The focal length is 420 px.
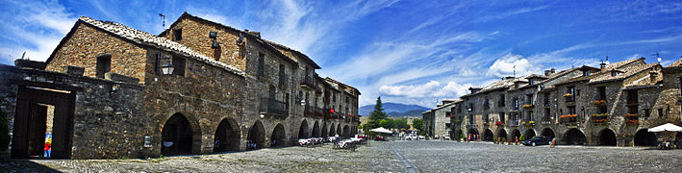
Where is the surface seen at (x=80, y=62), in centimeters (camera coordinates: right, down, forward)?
(-1113, -101, 1778)

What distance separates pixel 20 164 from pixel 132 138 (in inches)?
171

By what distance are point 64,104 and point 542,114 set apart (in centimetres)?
4586

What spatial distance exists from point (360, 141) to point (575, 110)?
2293cm

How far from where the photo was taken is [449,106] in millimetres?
75188

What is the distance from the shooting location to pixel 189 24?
24812 mm

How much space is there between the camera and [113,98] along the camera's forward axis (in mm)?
14180

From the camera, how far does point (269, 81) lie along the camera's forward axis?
86.4ft

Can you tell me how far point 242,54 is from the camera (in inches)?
911

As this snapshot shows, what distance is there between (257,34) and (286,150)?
29.1ft

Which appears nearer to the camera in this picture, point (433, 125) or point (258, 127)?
point (258, 127)

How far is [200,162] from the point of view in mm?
14797

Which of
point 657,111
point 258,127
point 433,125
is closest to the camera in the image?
point 258,127

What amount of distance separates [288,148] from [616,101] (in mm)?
30269

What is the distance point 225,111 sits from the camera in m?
21.0

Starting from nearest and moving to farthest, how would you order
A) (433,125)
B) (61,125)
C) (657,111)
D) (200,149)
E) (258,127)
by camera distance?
(61,125)
(200,149)
(258,127)
(657,111)
(433,125)

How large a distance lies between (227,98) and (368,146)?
55.2 feet

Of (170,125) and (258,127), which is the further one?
(258,127)

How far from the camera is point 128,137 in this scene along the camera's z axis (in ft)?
48.5

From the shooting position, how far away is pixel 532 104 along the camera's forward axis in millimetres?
48562

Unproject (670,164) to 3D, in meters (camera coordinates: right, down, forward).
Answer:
(12.07, 2.87, 15.23)

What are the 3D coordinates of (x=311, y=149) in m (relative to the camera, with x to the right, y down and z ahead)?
(-1.91, 4.04, 26.72)

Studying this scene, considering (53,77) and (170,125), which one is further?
(170,125)
